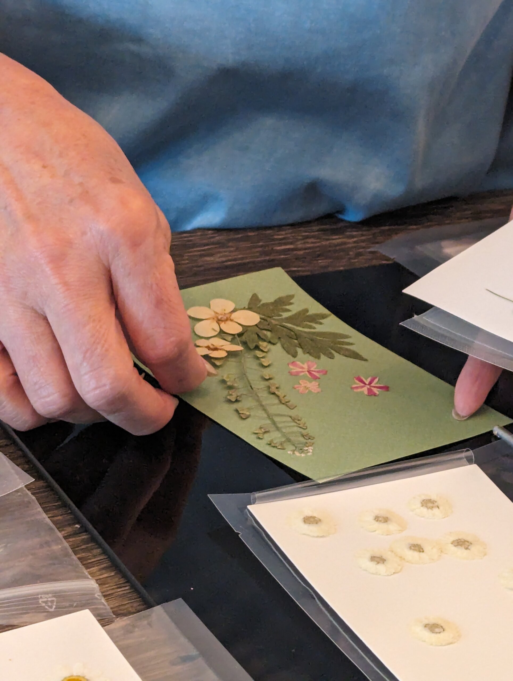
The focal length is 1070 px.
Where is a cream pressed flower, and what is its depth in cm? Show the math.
Pixel: (221, 318)
Opposite edges: (189, 316), (259, 317)
Apparent size = sqrt((259 - 189)^2 + (317 - 316)^2) = 70 px
True size ≈ 2.8 cm
Depth = focal length * true size / apparent size = 1070 * 2.8 / 70 = 42.8 cm
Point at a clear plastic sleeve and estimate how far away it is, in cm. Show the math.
Pixel: (437, 244)
Opposite edges: (372, 249), (505, 223)
Apparent size = sqrt((505 - 372)^2 + (249 - 223)^2) = 136 px
True size ≈ 6.4 cm
Depth = focal length * true size / apparent size = 1070 * 6.4 / 136 = 50.4 cm
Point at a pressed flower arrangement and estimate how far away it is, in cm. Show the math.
Pixel: (257, 359)
Opposite edges: (224, 299), (313, 451)
Apparent size = sqrt((313 - 224)^2 + (451 - 299)^2) = 176 px
True size ≈ 6.9 cm
Depth = focal length * true size / apparent size = 1070 * 6.9 / 176 = 41.9 cm
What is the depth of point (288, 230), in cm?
52.8
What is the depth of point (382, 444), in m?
0.363
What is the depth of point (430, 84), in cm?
50.6
